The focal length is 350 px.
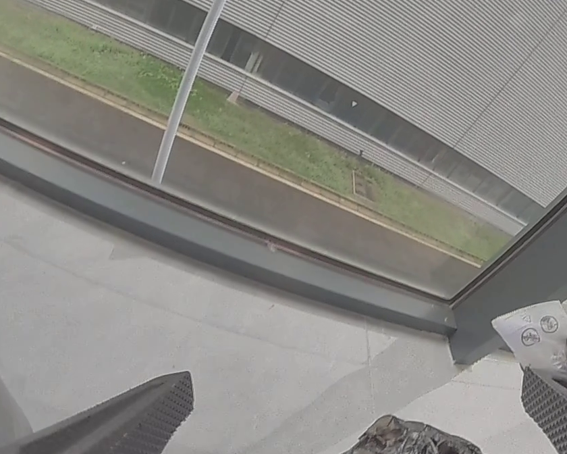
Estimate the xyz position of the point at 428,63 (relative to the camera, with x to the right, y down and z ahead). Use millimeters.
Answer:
(219, -255, 478)

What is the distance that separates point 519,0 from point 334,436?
0.750 metres

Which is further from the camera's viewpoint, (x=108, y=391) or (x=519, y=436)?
(x=519, y=436)

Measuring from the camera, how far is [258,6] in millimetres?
462

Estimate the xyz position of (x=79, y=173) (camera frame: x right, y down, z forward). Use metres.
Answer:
(-0.388, -0.093, 0.630)

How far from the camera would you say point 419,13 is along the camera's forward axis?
0.429m

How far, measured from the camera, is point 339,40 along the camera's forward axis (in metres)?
0.477

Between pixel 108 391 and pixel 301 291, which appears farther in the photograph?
pixel 301 291

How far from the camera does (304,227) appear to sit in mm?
745

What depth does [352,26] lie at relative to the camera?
460 millimetres

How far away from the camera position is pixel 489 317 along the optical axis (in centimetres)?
71.0

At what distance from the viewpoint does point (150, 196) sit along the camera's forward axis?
67.3 centimetres

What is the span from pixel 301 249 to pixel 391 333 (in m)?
0.273

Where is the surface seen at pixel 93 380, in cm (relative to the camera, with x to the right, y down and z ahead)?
(-27.2, 21.4, 45.9)

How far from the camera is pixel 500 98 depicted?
48.7cm

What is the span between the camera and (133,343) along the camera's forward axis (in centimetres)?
51.9

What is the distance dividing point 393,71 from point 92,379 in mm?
634

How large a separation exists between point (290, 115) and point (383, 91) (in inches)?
6.25

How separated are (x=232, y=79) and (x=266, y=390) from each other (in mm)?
503

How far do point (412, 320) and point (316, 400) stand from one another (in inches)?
12.33
